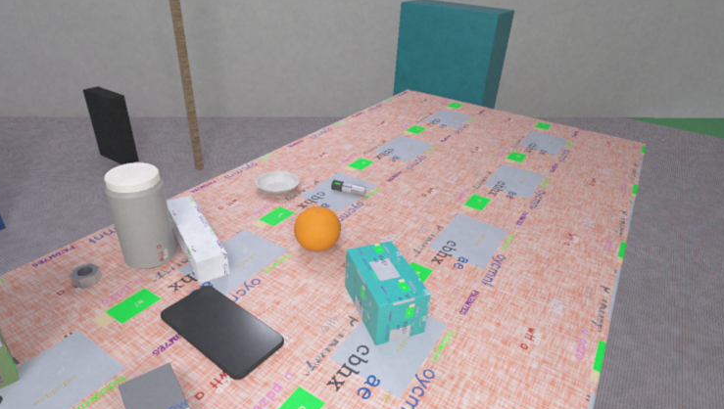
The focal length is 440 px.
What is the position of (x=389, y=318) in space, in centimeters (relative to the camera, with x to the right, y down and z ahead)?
(3.4, 14.1, 54.4)

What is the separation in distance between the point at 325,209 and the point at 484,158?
1.751ft

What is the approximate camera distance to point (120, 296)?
2.015 ft

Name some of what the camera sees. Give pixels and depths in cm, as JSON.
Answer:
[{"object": "battery", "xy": [349, 188], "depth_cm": 88.1}, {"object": "phone", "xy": [222, 331], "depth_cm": 56.0}, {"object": "box", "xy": [197, 240], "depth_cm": 66.8}, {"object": "jar", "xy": [140, 214], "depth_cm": 61.4}]

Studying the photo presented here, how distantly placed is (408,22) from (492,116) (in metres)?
0.801

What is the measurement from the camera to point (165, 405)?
1.426 feet

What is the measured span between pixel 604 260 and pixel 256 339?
579 millimetres

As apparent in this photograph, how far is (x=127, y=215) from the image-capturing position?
610mm

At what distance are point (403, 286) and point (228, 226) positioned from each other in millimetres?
362

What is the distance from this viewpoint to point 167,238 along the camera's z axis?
26.03 inches

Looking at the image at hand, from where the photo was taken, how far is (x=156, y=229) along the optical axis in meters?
0.638

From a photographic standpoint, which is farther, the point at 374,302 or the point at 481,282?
the point at 481,282

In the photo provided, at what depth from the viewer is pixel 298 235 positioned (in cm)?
69.4

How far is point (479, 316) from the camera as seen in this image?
61.5 cm

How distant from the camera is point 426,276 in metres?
0.683

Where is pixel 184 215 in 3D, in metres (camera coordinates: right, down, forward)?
(-0.288, 0.019, 0.723)

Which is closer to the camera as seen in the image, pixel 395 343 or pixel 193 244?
pixel 395 343
